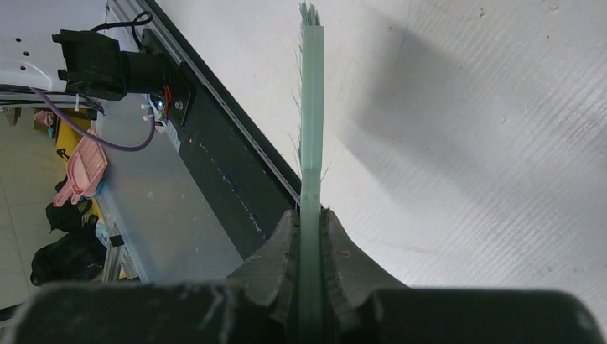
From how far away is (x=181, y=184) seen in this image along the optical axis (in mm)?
599

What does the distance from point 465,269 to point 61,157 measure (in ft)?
11.020

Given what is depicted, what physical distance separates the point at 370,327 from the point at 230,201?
1.544 ft

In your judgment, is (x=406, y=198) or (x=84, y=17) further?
(x=84, y=17)

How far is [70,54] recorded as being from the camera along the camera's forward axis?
0.480 metres

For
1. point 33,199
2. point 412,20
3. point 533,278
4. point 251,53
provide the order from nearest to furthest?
point 533,278 < point 412,20 < point 251,53 < point 33,199

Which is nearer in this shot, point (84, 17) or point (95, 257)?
point (84, 17)

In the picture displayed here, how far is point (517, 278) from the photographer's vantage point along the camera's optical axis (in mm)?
238

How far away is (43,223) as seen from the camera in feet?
8.827

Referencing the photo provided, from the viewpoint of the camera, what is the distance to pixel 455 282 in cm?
27.1

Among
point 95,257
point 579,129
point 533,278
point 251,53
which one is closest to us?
point 579,129

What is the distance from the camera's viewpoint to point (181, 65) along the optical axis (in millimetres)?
554

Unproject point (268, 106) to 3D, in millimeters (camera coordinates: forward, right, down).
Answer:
(414, -39, -74)

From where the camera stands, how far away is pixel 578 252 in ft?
0.696

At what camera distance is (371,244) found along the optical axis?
326mm

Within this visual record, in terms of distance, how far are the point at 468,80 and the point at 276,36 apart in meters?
0.219

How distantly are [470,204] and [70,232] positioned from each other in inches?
112.50

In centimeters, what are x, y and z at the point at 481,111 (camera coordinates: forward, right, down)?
(24.6, 12.3, -4.2)

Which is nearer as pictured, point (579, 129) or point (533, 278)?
point (579, 129)

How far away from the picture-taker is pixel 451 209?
0.268 meters

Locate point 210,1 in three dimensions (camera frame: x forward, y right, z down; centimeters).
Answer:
(48.1, -12.3, -22.5)

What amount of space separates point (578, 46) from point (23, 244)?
3200mm

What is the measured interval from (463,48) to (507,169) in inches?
3.54
